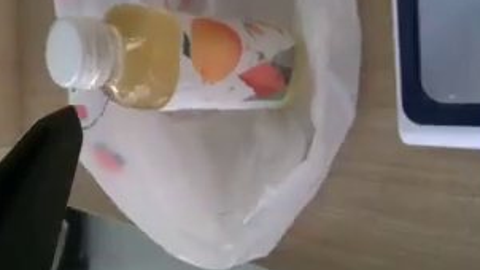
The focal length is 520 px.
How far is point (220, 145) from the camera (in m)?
0.413
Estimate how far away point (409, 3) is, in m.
0.255
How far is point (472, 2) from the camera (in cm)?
23.5
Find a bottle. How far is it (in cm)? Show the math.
Pixel: (170, 61)
Endpoints: (163, 111), (178, 13)
Size in pixels = sqrt((178 - 163)^2 + (111 - 13)^2) = 99 px
Actual size: about 5.9 cm
Distance = focal length * actual size / size in pixels = 520 * 5.9 / 99 = 31.0 cm
